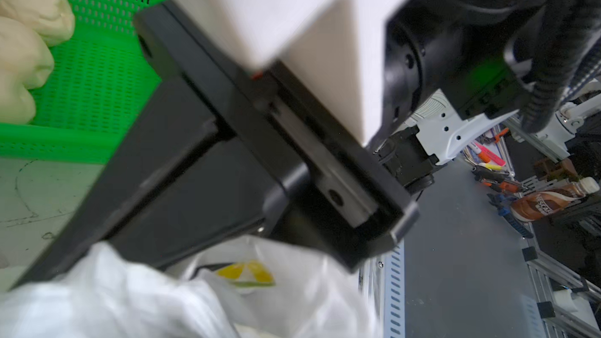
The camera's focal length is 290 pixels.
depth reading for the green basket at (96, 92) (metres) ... 0.375
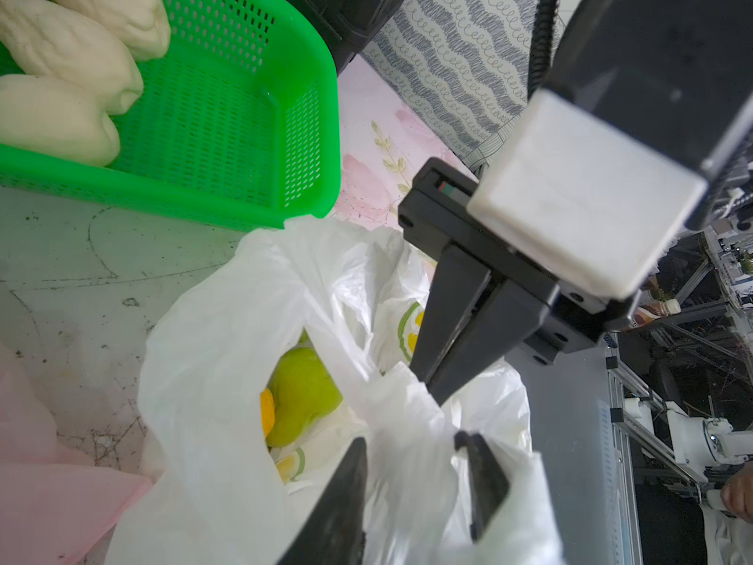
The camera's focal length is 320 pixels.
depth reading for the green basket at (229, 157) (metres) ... 0.358
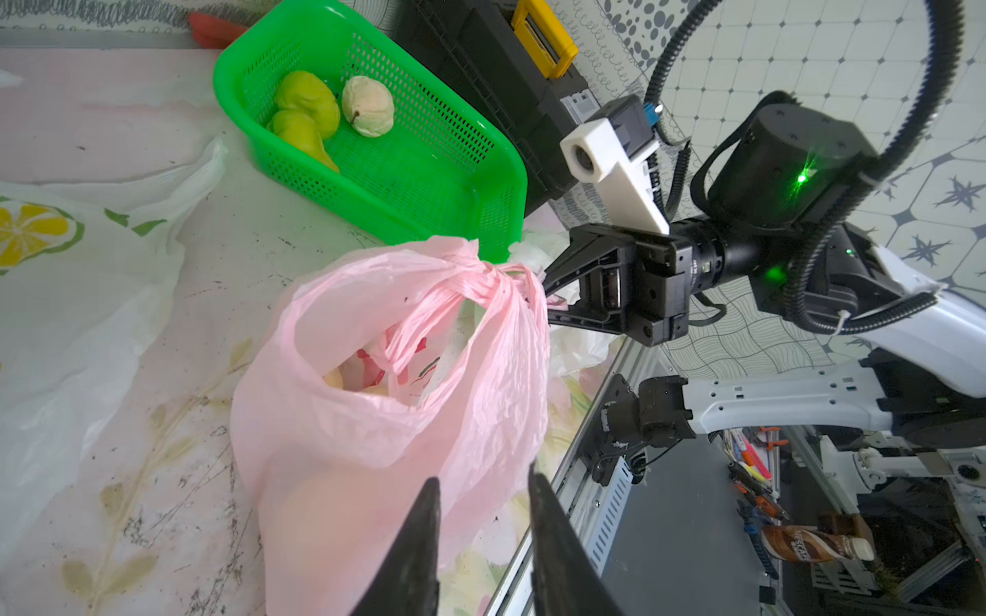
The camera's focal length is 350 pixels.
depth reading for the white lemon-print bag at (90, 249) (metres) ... 0.254
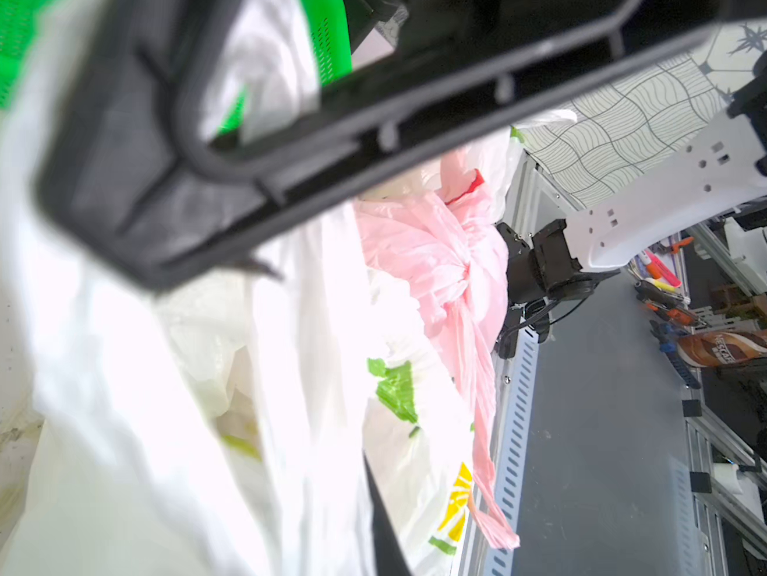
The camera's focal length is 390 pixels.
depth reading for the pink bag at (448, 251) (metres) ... 0.258
